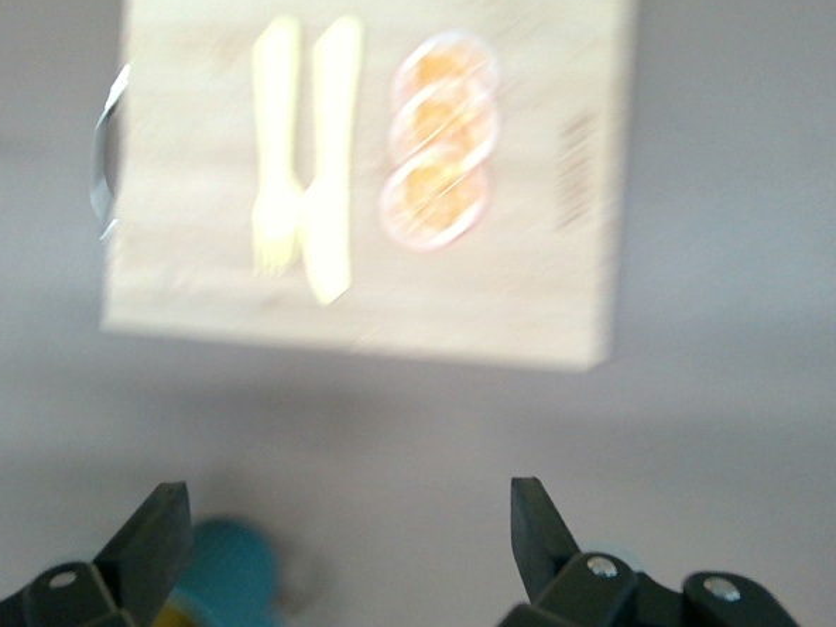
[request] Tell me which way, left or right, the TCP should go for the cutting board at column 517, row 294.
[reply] Right
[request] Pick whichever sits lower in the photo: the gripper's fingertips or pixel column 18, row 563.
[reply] Pixel column 18, row 563
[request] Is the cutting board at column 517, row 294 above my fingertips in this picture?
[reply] Yes
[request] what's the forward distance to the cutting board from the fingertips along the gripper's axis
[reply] Roughly 185 millimetres
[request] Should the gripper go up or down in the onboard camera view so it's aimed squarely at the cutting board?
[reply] Up
